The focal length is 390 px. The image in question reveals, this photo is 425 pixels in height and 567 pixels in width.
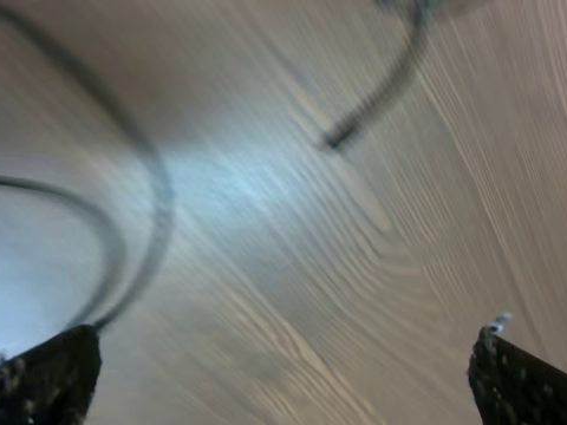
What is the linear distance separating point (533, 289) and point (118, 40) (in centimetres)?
47.7

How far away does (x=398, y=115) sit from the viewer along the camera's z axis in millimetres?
298

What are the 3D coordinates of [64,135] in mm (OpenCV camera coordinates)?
(-126, -45, 222)

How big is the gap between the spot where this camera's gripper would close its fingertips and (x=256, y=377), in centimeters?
25.6

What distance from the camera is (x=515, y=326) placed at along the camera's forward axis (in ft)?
1.46

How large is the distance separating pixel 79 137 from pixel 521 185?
0.39 metres

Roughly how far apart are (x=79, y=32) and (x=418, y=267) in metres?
0.32

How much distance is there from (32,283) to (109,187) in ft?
0.26

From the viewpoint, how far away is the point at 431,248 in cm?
35.5

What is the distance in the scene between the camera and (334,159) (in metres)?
0.29

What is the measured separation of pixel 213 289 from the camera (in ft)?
0.94

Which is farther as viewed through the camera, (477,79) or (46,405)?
(477,79)

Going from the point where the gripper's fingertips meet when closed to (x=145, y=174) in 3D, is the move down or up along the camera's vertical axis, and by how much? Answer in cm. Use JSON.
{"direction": "up", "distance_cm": 5.8}

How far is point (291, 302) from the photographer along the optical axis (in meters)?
0.32

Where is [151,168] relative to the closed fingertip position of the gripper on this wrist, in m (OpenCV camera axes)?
(-0.084, -0.062, 0.149)

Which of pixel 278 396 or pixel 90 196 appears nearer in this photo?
pixel 90 196

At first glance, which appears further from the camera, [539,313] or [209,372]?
[539,313]

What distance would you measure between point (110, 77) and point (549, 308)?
20.65 inches

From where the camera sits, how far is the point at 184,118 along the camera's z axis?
0.795ft

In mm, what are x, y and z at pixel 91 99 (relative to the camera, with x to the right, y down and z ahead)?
(-110, -65, 221)

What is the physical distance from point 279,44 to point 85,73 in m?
0.12

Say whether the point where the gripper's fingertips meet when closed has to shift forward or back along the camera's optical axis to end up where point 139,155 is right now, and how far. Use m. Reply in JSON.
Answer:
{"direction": "forward", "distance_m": 0.144}

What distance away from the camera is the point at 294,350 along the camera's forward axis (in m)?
0.33

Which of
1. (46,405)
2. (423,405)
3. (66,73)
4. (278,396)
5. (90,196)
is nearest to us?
(46,405)

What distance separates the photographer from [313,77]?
0.867ft

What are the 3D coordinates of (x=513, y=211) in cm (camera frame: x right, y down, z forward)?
(23.2, -0.1, 38.1)

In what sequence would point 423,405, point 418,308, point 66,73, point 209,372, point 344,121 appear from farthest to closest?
point 423,405 → point 418,308 → point 209,372 → point 344,121 → point 66,73
